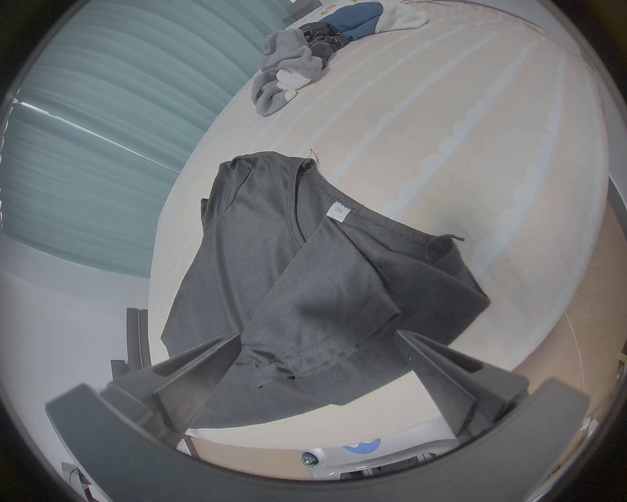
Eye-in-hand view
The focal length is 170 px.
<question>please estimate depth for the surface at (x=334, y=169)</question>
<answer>17.6 cm</answer>
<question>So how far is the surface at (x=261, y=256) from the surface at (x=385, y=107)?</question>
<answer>23.6 cm</answer>
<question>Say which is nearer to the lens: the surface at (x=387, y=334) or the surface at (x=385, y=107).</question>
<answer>the surface at (x=387, y=334)</answer>
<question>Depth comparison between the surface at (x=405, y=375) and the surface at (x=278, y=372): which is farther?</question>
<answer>the surface at (x=278, y=372)</answer>
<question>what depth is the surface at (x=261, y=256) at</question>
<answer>19.9 cm</answer>
